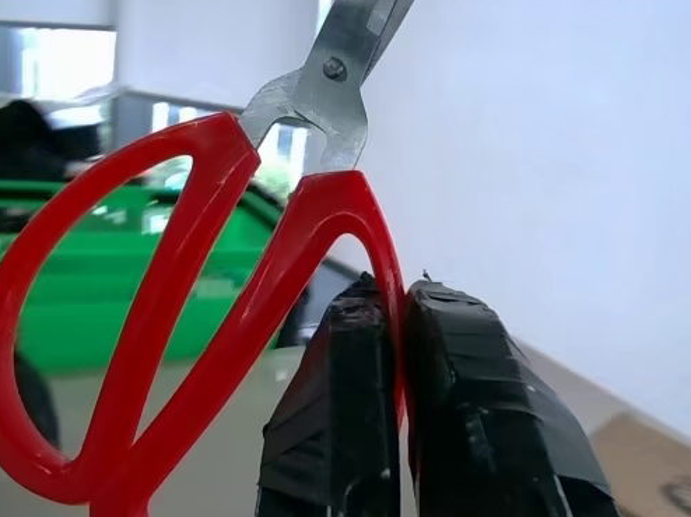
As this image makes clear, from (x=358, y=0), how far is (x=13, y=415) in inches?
3.80

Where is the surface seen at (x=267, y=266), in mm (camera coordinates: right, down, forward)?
(-12, 1, 86)

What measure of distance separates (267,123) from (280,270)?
1.50 inches

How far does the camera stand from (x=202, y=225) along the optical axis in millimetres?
89

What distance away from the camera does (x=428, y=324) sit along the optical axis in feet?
0.241

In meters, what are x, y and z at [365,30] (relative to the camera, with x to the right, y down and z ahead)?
(0.004, -0.045, 0.108)

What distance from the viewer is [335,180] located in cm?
9.0

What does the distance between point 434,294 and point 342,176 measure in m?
0.025

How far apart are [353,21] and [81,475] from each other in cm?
9.3

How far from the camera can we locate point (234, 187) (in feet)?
0.301

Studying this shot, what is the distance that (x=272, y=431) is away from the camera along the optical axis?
6.4 cm

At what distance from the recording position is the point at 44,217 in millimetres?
94

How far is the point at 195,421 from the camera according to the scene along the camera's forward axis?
0.080m

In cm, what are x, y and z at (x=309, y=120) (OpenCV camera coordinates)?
(-0.7, -2.8, 10.9)

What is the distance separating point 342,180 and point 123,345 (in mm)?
43

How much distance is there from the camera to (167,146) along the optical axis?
0.322ft

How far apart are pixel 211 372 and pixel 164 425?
1.0 centimetres

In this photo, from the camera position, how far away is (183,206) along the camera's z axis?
0.293 ft
